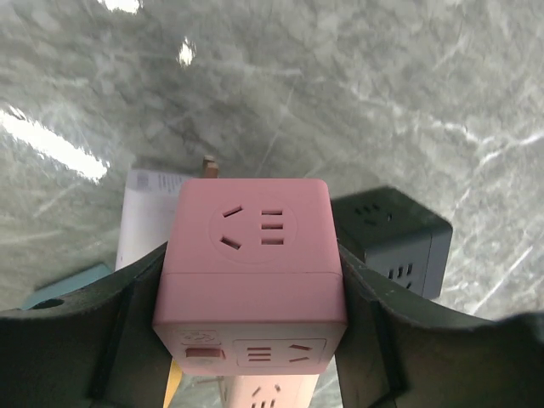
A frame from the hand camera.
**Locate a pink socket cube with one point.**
x=251, y=247

